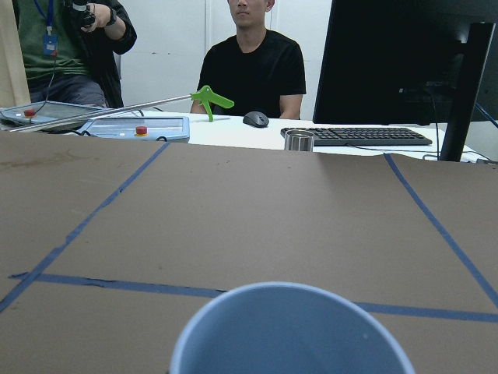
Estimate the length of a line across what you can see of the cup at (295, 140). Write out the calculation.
Real size ~ 5.3 cm
Opposite edges: (285, 140), (313, 140)
Apparent size = 313 - 285 = 28 px
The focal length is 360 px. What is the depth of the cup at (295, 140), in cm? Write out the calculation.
Distance from the camera = focal length * real size / apparent size = 360 * 5.3 / 28 = 68.1 cm
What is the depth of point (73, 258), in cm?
33.5
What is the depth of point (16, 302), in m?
0.279
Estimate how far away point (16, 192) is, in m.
0.459
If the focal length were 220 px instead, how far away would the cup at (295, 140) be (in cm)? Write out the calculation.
Distance from the camera = focal length * real size / apparent size = 220 * 5.3 / 28 = 41.6 cm
